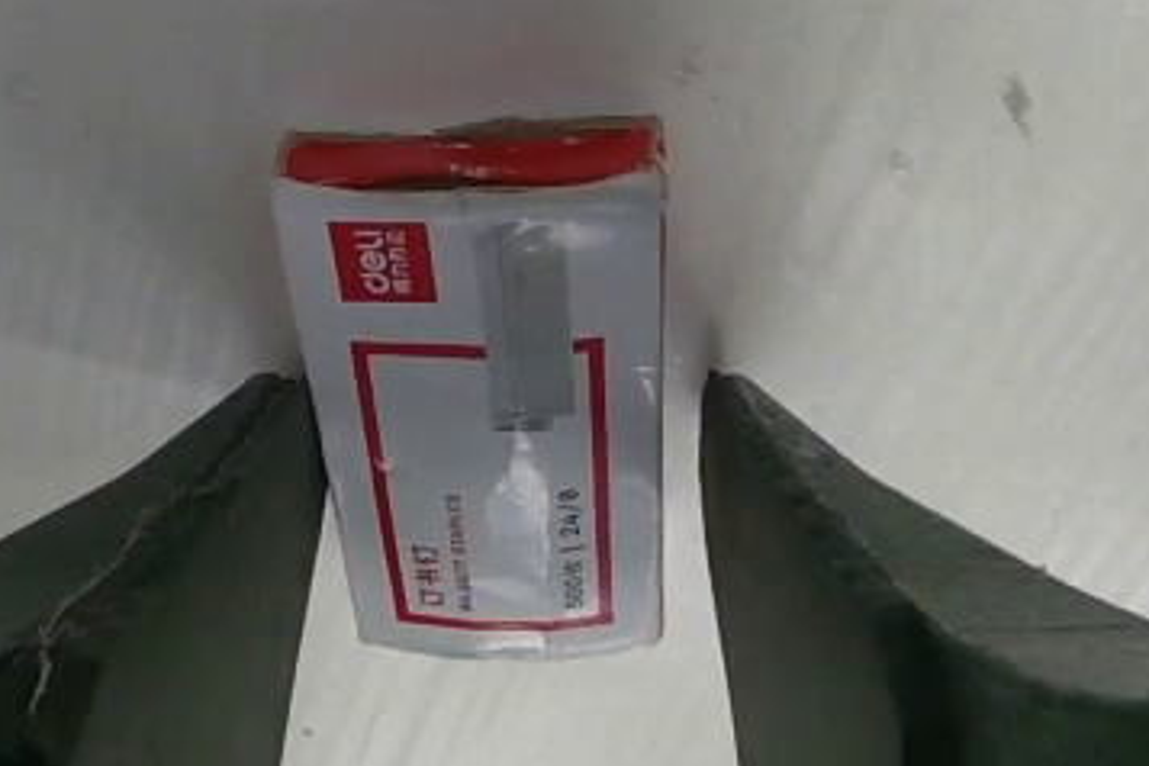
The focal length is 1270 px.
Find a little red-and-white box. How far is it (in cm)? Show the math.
Pixel: (477, 271)
Edge pixels: (313, 396), (658, 385)
Apparent size = √((658 − 313)² + (396 − 385)²) = 345 px
True size ≈ 3.7 cm
Distance from the camera = focal length × true size / apparent size = 1270 × 3.7 / 345 = 13.6 cm
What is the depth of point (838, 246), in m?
0.14
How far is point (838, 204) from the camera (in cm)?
13.7
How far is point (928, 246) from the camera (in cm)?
14.0
